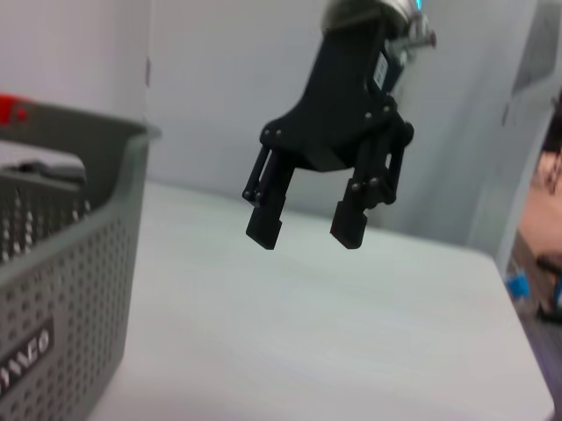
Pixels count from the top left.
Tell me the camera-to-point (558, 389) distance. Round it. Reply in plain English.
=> It's roughly 65 inches from the lens.
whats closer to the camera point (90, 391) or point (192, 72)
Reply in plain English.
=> I'd say point (90, 391).
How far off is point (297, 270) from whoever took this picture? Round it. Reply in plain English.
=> About 26 inches.
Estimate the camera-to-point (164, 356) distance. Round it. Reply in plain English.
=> About 18 inches from the camera.
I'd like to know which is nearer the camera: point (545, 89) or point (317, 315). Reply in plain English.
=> Looks like point (317, 315).
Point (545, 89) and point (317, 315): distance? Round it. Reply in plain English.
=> Looks like 49 inches.
